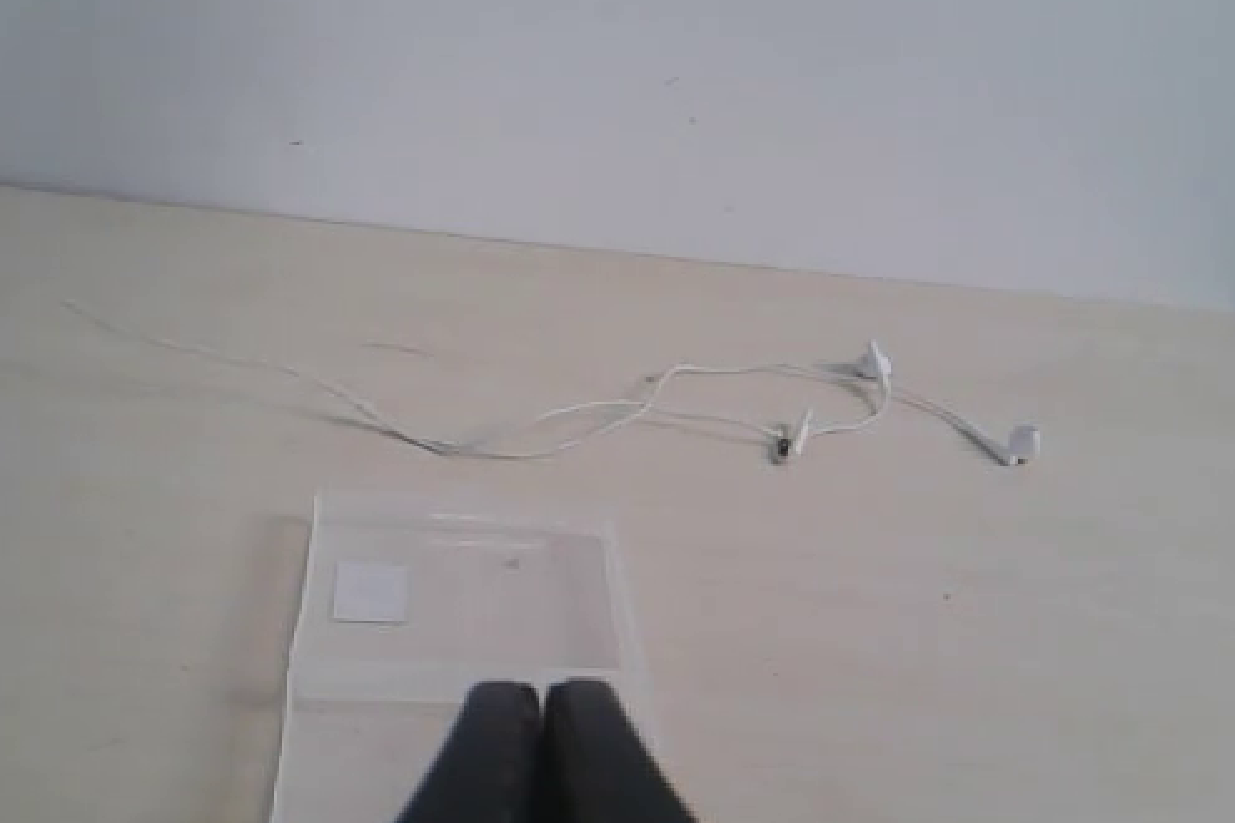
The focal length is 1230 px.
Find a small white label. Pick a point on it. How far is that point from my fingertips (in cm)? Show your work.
Where the fingertips would meet: at (551, 777), depth ~ 12.0 cm
Small white label: at (370, 589), depth ~ 43.0 cm
Forward = object depth - fingertip depth = 43.0 - 12.0 = 31.0 cm
Right of the fingertips ~ -5.9 cm
Down from the fingertips ~ 2.1 cm
Total distance = sqrt(forward**2 + right**2 + down**2) = sqrt(31.0**2 + (-5.9)**2 + 2.1**2) = 31.6 cm
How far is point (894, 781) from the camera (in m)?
0.39
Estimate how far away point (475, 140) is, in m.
0.66
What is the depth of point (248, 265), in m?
0.63
